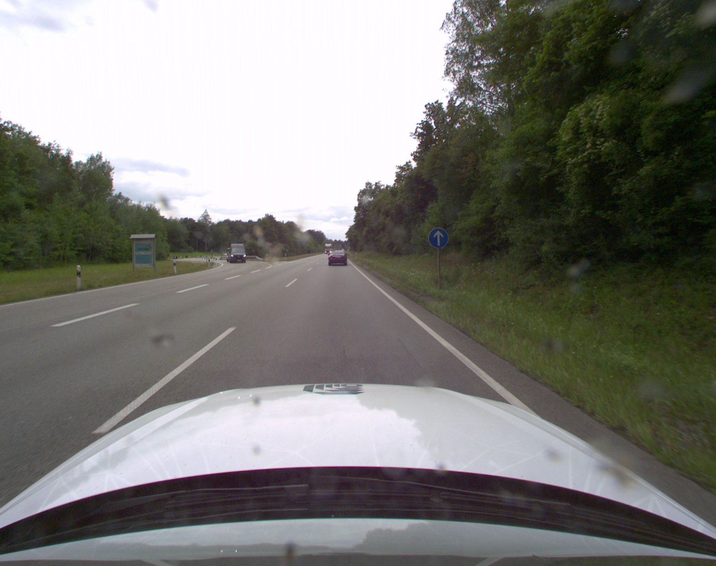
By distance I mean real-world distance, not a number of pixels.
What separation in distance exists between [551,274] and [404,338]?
7.19m

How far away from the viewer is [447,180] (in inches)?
841

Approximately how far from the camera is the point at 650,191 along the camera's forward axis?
780 centimetres

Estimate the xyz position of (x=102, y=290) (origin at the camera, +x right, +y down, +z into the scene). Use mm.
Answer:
(-10309, 319, 13810)

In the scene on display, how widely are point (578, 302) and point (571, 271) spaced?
183 cm

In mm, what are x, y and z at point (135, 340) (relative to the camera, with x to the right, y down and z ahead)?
(-3811, 960, 5996)

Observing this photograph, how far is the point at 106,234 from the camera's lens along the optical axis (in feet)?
150

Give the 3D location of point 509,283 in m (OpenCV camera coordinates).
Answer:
(4.99, -0.04, 12.71)

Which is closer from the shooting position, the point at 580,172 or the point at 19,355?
the point at 19,355

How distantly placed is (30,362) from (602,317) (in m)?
9.81

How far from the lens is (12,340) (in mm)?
5915

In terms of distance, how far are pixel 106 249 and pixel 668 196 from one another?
54.1m

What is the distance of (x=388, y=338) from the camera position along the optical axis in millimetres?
6078

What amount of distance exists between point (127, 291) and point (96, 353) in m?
9.83

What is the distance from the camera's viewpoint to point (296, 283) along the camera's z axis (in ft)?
51.4

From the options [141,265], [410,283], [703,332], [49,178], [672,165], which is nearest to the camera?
[703,332]

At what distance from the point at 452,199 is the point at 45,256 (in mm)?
39473

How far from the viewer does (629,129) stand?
7987mm

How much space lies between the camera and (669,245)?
8.61m

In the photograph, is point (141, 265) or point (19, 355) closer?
point (19, 355)

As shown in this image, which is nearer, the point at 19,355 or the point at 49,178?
the point at 19,355

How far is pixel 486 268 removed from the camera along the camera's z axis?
52.7ft

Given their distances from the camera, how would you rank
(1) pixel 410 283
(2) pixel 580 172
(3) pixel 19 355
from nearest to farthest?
(3) pixel 19 355
(2) pixel 580 172
(1) pixel 410 283
